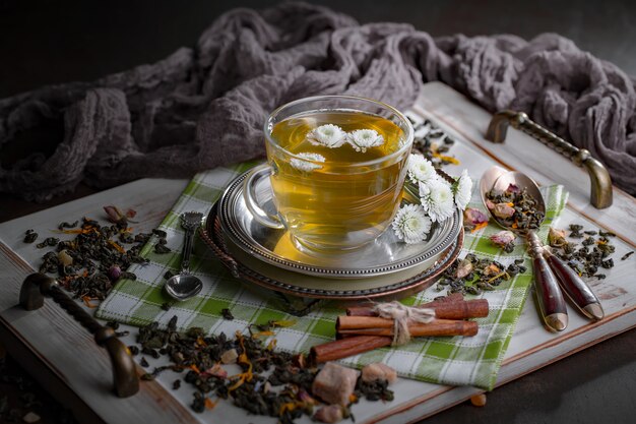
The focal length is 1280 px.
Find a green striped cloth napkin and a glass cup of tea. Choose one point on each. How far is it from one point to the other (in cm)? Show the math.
Green striped cloth napkin: pixel (323, 321), depth ≈ 83.5 cm
Glass cup of tea: pixel (332, 171), depth ≈ 80.6 cm
Offset in the image plane ≈ 9.8 cm
Depth offset = 83.5 − 80.6 = 2.9 cm
Total distance = √(offset in the image plane² + depth offset²) = √(9.8² + 2.9²) = 10.2 cm
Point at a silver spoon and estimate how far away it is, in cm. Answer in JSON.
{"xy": [534, 246], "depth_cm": 89.4}
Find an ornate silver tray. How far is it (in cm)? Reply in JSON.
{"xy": [325, 263], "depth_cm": 84.0}
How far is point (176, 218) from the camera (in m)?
0.94
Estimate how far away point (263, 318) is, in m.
0.84
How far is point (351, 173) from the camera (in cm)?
80.6
